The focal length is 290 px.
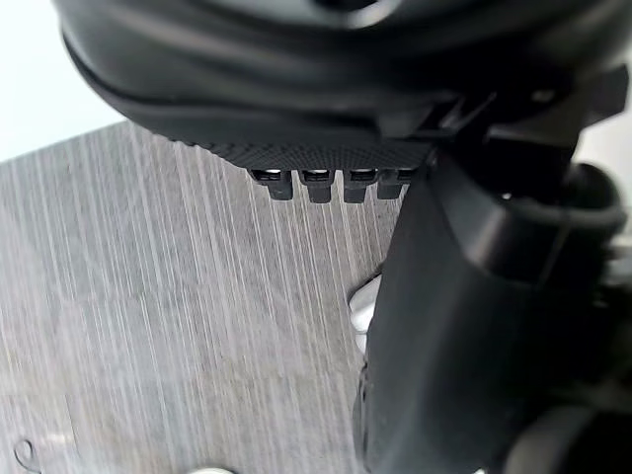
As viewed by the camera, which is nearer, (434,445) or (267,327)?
(434,445)

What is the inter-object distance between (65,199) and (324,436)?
2.718ft

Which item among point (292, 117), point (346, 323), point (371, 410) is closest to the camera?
point (292, 117)

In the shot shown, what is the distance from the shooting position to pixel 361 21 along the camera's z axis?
0.039 metres

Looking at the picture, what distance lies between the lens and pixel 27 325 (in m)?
0.753

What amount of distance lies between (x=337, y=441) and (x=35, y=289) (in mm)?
837

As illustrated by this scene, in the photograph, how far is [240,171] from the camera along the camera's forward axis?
25.16 inches

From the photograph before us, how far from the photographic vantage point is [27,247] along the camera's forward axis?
744 millimetres

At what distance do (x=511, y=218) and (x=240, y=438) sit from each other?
776 millimetres

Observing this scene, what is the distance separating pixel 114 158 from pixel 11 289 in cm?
46.5

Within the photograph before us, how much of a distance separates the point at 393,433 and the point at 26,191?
1.060m

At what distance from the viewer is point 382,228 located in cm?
58.0

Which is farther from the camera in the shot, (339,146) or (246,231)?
(246,231)

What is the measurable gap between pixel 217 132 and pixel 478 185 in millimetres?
51

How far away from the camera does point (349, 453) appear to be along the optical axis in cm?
61.2

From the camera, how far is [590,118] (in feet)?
0.150

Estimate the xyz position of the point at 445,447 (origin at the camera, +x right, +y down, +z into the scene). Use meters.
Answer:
(0.024, 0.041, 0.062)

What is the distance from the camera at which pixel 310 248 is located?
0.614m

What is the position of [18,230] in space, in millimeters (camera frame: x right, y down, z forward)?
(-810, -60, 749)

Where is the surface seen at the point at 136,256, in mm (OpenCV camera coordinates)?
(-453, 6, 688)

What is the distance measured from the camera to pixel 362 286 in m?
0.594

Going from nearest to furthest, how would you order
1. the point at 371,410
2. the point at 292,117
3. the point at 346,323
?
the point at 292,117 → the point at 371,410 → the point at 346,323

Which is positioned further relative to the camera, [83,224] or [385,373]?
[83,224]
